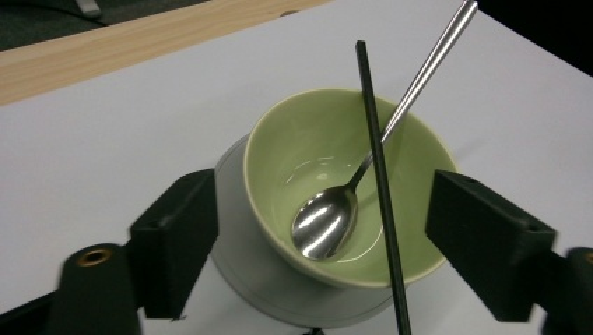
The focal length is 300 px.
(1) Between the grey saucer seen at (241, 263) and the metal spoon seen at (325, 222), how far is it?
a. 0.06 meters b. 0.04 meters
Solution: a.
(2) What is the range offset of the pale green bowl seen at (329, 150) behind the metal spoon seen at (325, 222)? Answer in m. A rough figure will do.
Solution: 0.04 meters.
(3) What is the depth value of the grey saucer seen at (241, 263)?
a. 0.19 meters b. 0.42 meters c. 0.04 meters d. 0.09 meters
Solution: a.
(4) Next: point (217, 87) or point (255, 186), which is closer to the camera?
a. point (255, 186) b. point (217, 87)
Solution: a.
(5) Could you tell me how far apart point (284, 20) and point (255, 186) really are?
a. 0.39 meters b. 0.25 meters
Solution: b.
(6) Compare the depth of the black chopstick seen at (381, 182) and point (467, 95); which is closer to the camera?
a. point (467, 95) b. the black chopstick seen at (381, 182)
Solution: b.
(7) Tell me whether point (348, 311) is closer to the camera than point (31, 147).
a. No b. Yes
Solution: b.
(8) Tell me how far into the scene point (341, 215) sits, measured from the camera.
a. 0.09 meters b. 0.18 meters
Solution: b.
